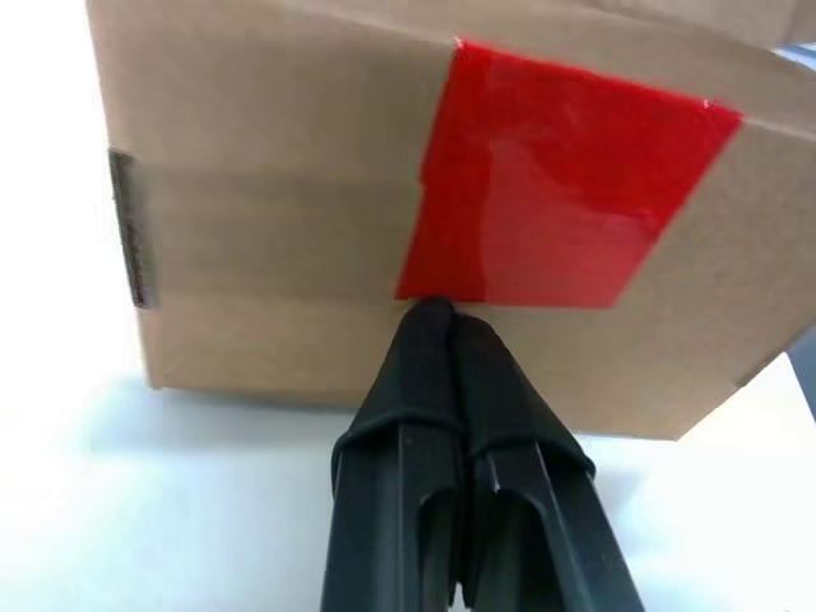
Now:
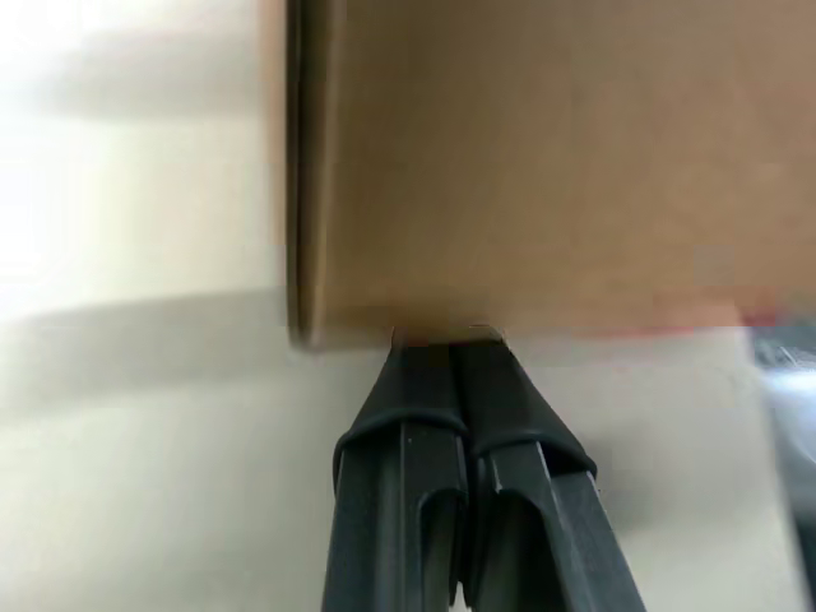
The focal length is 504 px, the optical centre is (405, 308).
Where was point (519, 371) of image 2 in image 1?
on the gripper
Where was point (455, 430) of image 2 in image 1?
on the gripper
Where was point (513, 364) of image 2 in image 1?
on the gripper
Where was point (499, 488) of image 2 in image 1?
on the gripper
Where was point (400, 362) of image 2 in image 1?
on the gripper
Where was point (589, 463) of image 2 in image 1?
on the gripper
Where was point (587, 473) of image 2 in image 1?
on the gripper
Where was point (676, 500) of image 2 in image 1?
out of view
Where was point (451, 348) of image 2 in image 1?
on the gripper
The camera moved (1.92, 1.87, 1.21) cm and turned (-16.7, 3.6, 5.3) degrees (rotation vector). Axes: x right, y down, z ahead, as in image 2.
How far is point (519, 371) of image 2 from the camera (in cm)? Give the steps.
Same point in image 1: it moves with the camera, so can't triangulate
Estimated depth ~ 7.2 cm
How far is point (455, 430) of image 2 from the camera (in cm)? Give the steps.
Same point in image 1: it moves with the camera, so can't triangulate
Estimated depth ~ 6.3 cm
